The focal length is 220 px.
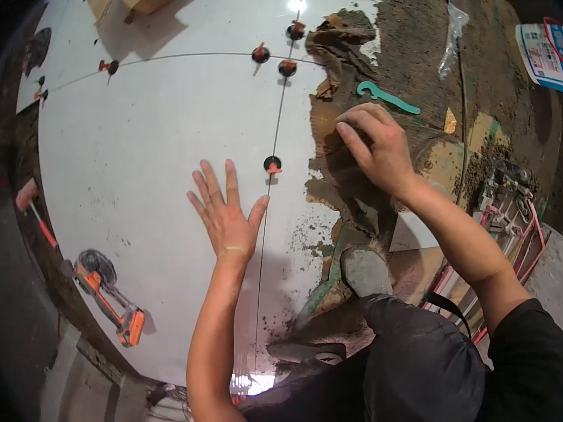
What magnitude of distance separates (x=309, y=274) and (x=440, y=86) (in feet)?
1.873

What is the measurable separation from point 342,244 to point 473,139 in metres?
0.467

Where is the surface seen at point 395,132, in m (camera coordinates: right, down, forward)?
(0.156, -0.111, 0.259)

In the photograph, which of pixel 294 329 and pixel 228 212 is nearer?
pixel 228 212

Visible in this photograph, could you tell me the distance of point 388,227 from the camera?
1.547 feet

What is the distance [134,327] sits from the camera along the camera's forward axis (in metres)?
0.491

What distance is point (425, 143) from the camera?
0.387m

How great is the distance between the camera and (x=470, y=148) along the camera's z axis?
38.7cm

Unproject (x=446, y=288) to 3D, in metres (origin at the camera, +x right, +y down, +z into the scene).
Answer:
(0.578, 0.272, 0.569)

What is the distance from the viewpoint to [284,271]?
1.733 feet

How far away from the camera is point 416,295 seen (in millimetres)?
613

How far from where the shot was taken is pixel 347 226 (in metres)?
0.463

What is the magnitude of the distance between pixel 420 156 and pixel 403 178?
0.188 meters

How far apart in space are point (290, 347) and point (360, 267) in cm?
44.4

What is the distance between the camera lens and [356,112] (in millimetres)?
283

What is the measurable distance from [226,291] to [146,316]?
0.541 m

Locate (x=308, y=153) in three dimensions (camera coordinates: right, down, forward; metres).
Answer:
(0.050, -0.110, 0.404)

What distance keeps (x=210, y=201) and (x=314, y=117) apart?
9.92 inches

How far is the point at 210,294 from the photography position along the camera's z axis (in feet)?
1.155
